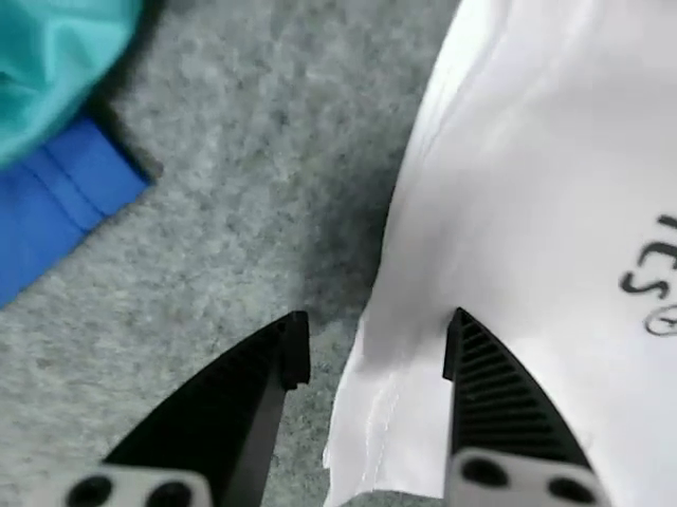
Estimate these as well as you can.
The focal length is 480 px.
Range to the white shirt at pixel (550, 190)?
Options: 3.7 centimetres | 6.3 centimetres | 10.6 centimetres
10.6 centimetres

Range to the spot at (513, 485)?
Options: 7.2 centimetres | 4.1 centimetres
7.2 centimetres

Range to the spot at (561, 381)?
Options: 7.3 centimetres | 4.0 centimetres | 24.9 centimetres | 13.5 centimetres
13.5 centimetres

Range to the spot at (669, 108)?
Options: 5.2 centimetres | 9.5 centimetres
9.5 centimetres

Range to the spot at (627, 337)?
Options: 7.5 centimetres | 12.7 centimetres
12.7 centimetres

